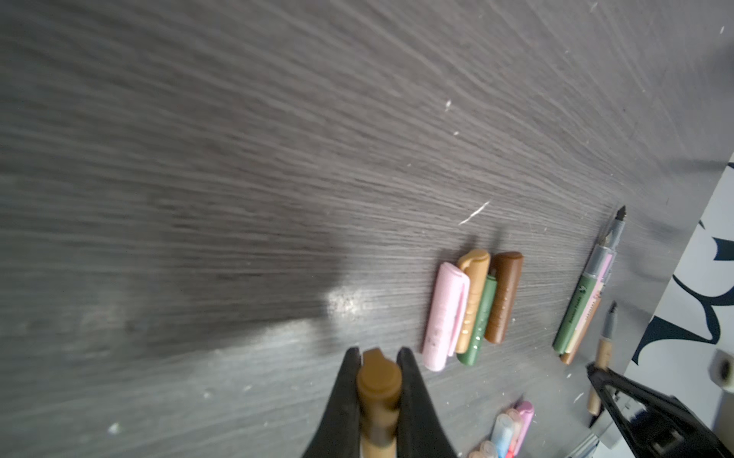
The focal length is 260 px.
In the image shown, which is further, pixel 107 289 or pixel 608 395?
pixel 608 395

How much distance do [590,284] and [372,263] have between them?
0.815ft

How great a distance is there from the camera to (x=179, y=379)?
8.6cm

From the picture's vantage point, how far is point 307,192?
0.09 meters

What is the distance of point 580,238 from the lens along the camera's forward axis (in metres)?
0.23

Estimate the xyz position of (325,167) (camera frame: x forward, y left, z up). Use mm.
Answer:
(90, 18, 17)

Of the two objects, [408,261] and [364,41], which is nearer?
[364,41]

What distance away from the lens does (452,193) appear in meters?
0.13

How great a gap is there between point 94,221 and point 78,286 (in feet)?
0.06

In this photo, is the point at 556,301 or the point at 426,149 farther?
the point at 556,301

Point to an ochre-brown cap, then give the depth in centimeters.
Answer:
(377, 388), 6.8 centimeters

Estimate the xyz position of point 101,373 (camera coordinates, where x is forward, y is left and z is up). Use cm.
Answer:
(7.4, 8.0, -4.2)

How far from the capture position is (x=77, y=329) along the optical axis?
69mm

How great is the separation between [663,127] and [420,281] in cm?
30.8

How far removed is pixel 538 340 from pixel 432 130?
0.23 metres

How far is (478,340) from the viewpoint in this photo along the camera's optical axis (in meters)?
0.16

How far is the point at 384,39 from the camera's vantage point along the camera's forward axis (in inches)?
3.46

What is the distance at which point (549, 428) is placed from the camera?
1.174 ft

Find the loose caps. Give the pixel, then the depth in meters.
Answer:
[472,309], 0.143 meters
